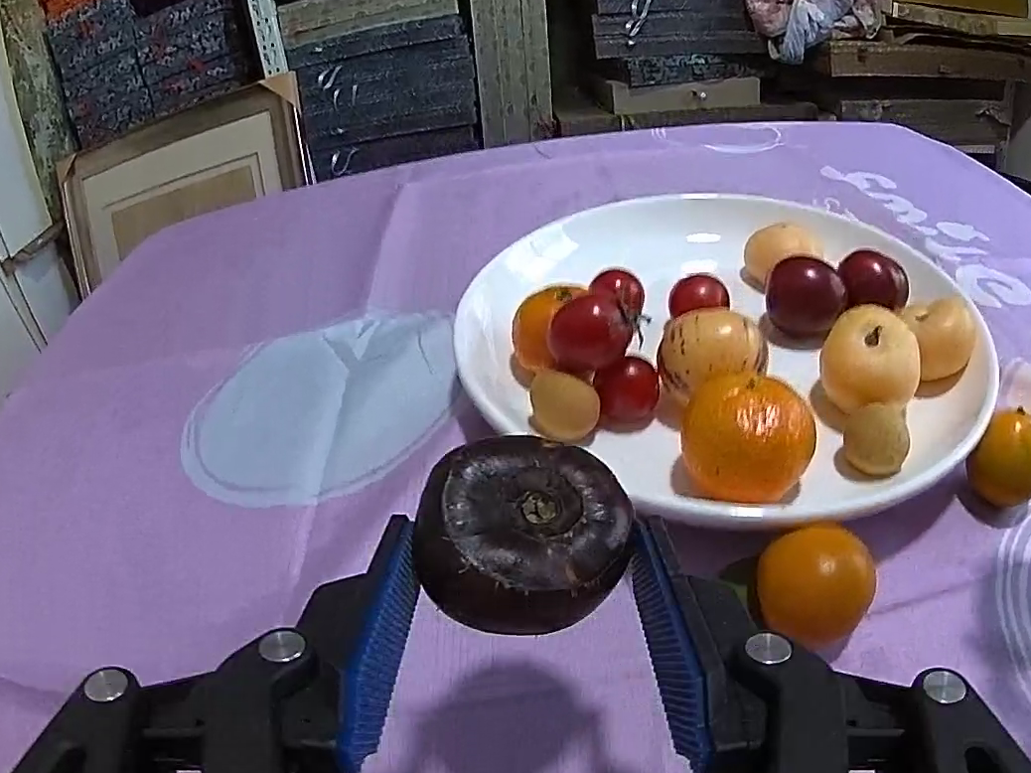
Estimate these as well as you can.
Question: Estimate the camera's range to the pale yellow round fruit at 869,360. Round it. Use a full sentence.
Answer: Along the camera's viewing axis, the pale yellow round fruit at 869,360 is 22 cm out.

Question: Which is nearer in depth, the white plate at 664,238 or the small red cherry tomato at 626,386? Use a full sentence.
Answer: In the depth comparison of the white plate at 664,238 and the small red cherry tomato at 626,386, the closer one is the small red cherry tomato.

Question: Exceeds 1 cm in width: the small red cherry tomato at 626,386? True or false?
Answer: true

